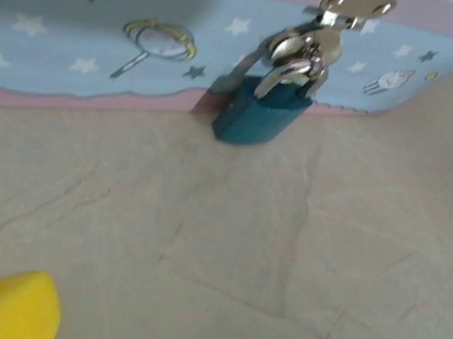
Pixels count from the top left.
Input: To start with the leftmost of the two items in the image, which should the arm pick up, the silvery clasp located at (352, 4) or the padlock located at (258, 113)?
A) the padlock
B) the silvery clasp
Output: A)
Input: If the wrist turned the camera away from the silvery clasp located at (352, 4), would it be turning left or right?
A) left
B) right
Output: A)
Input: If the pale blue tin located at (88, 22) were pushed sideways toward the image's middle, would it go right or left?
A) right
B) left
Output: A)
